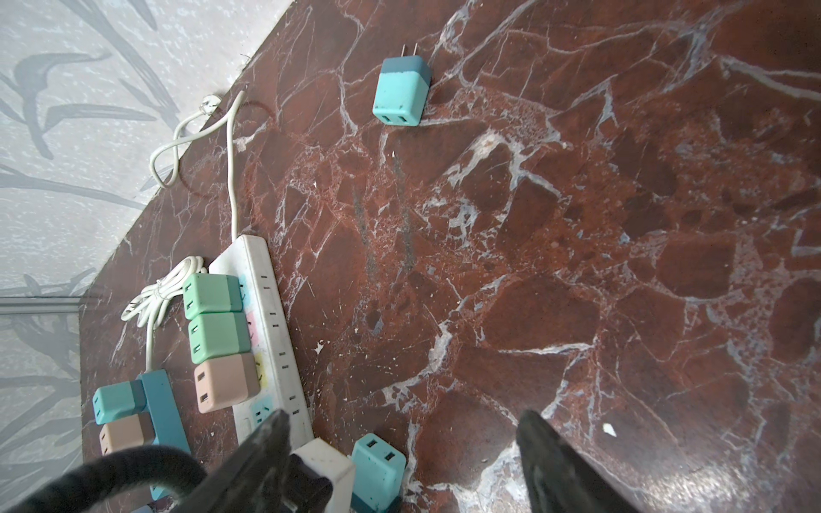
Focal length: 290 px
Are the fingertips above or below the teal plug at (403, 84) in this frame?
below
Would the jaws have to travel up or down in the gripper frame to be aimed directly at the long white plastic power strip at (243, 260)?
down
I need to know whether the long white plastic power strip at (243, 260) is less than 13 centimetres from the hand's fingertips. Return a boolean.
false
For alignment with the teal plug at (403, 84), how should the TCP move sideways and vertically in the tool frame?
right by 0.6 centimetres, up by 10.0 centimetres
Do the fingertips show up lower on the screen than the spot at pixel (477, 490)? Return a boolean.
false
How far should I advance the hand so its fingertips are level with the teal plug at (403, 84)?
about 21.8 centimetres
